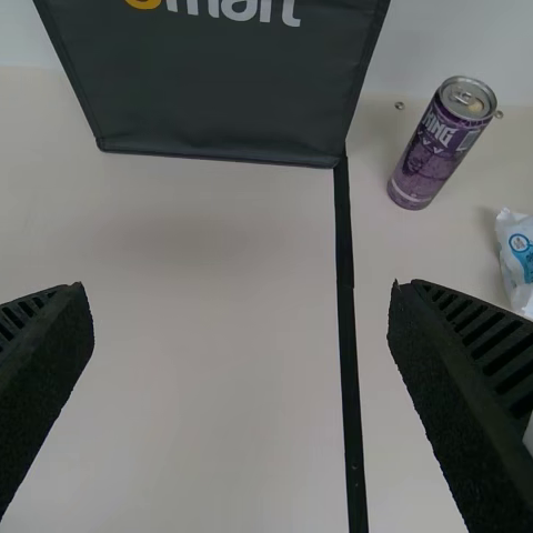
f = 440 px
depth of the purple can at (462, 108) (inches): 15.6
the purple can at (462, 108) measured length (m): 0.152
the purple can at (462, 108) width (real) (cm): 5.4
